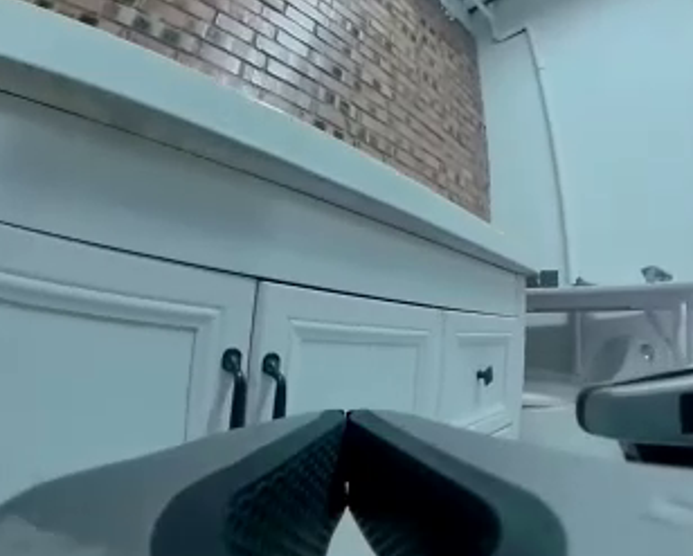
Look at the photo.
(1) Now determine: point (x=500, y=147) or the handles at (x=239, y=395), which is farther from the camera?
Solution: point (x=500, y=147)
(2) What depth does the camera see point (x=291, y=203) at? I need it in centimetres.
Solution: 31.3
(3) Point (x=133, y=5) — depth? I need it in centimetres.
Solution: 55.5
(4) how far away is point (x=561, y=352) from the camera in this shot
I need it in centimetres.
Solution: 132.7
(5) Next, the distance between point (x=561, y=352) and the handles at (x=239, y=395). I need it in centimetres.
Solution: 147.0
